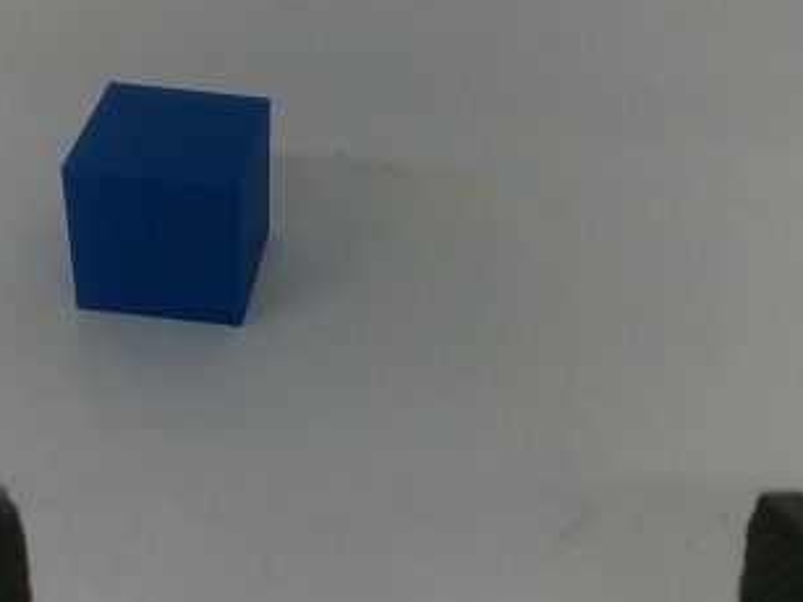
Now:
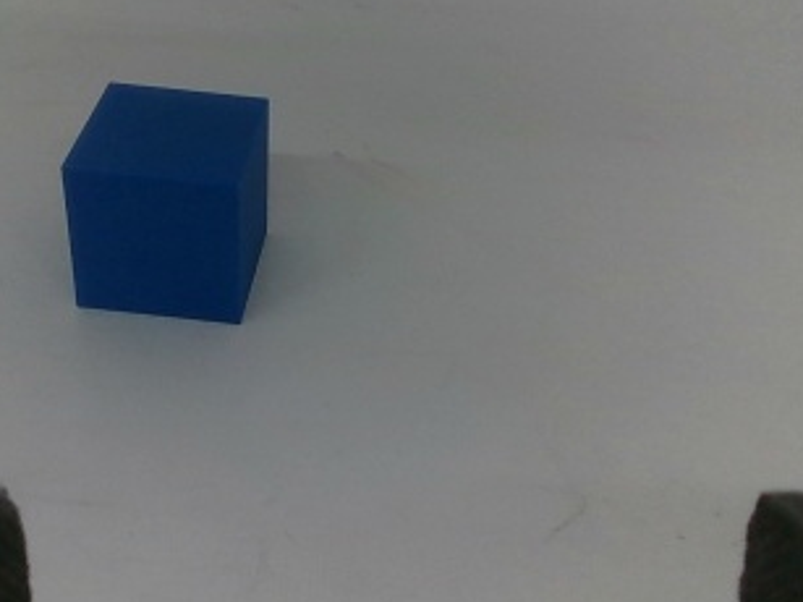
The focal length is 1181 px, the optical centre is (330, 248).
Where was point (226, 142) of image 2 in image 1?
[228, 142]
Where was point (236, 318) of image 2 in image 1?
[238, 320]
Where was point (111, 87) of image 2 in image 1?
[111, 87]
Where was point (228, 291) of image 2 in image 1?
[230, 293]
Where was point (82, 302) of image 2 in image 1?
[83, 304]
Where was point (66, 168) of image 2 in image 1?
[67, 169]
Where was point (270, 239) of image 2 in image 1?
[272, 240]
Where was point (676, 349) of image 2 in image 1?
[681, 351]
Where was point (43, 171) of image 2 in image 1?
[43, 172]
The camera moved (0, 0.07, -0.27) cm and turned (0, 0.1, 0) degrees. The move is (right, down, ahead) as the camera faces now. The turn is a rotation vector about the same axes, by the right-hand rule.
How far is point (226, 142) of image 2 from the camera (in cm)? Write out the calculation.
Same point in image 1: (228, 142)
Lens distortion: small
Corrected for the turn = (228, 142) rotated by (0, -0.1, 0) degrees = (226, 142)
Parallax in x = 226 − 226 = 0 px, too small to triangulate
Depth by eye ≈ 35.6 cm
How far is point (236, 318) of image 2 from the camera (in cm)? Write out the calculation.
Same point in image 1: (238, 320)
Lens distortion: small
Corrected for the turn = (238, 320) rotated by (0, -0.1, 0) degrees = (236, 320)
Parallax in y = 320 − 318 = 2 px, too small to triangulate
Depth by eye ≈ 36.9 cm
